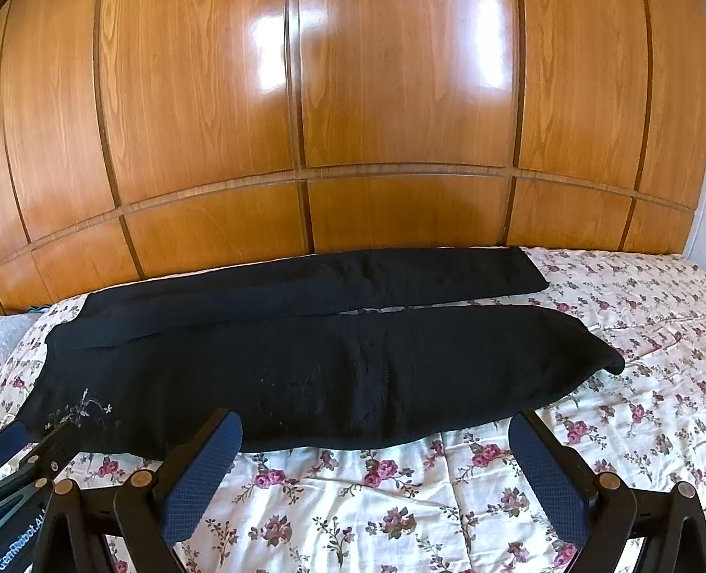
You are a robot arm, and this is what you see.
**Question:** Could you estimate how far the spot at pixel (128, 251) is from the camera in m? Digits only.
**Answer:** 0.589

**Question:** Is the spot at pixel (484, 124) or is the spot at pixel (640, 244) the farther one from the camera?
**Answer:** spot at pixel (640, 244)

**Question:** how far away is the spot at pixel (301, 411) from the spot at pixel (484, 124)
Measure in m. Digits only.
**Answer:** 0.577

